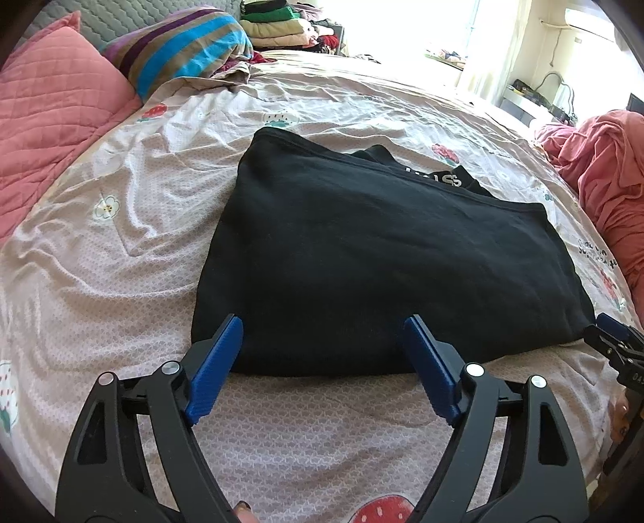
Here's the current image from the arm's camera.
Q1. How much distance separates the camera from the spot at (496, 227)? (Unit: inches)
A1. Around 8.5 in.

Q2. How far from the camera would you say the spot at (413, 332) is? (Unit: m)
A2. It's roughly 0.100 m from the lens.

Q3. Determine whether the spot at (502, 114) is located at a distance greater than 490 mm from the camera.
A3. yes

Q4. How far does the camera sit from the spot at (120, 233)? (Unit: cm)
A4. The spot at (120, 233) sits about 16.7 cm away.

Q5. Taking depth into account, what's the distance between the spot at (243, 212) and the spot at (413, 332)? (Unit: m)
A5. roughly 0.129 m

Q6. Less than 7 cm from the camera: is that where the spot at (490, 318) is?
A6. no

